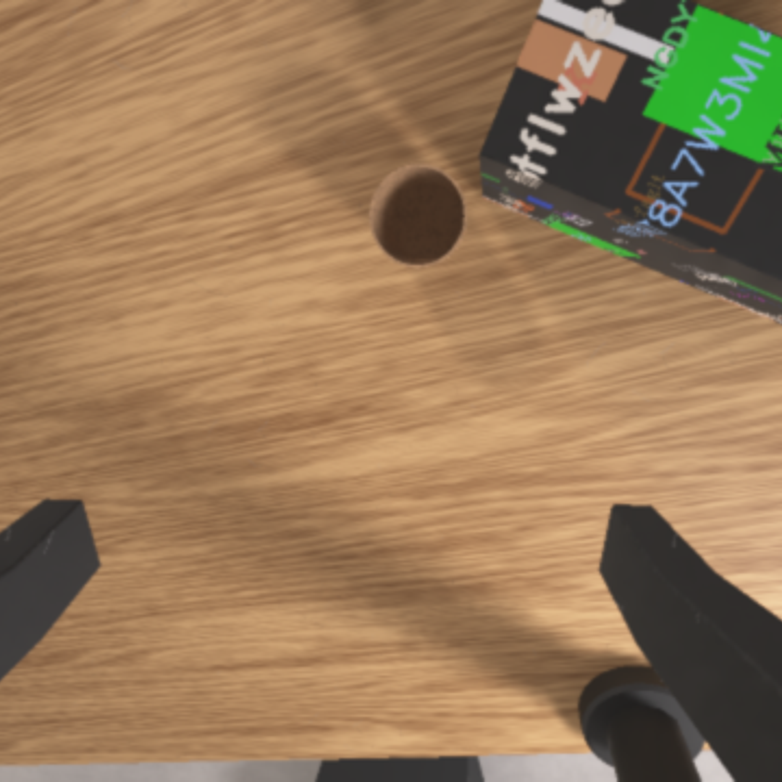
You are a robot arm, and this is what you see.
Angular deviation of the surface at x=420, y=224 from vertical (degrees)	90
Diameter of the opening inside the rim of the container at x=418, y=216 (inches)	2.1
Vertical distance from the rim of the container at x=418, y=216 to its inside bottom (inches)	1.9
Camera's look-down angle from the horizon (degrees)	71
